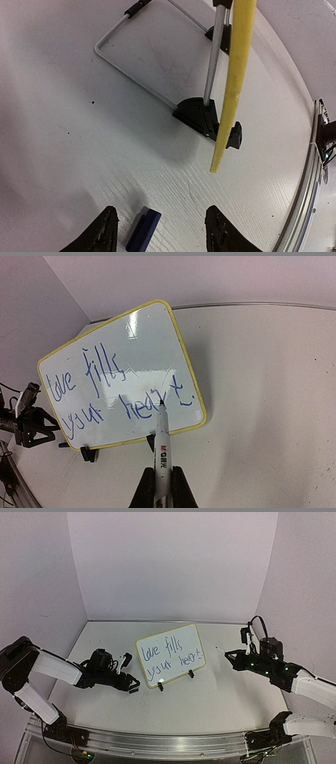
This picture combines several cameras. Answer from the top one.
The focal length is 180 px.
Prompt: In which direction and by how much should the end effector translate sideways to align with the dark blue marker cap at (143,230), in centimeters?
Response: Left by 1.6 centimetres.

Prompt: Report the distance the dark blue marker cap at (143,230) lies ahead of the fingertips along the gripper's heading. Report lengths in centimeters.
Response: 0.8 centimetres.

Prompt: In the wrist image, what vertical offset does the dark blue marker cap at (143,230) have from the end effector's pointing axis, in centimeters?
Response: Down by 3.6 centimetres.

